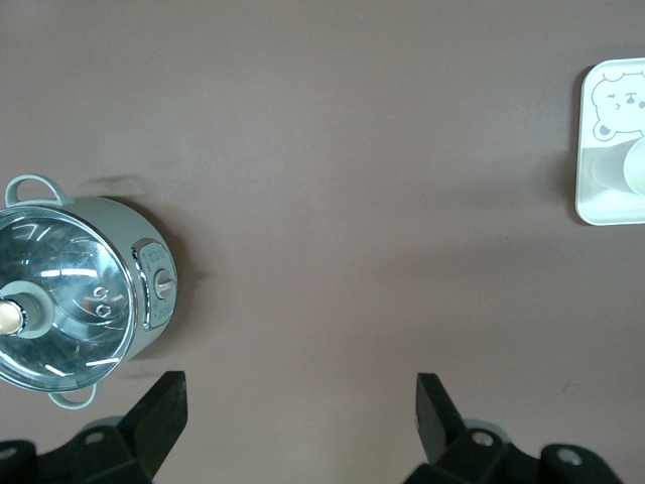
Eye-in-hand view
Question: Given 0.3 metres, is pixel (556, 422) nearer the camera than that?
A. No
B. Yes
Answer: A

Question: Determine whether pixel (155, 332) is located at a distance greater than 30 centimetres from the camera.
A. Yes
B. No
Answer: A

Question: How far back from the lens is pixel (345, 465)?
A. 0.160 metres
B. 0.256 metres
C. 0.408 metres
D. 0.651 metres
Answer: D

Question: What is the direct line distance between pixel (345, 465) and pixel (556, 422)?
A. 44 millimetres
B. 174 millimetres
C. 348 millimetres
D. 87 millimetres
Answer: C

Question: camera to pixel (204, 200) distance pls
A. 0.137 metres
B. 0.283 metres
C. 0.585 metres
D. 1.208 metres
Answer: C

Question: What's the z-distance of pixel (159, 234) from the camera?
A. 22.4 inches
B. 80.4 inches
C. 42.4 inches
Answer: A

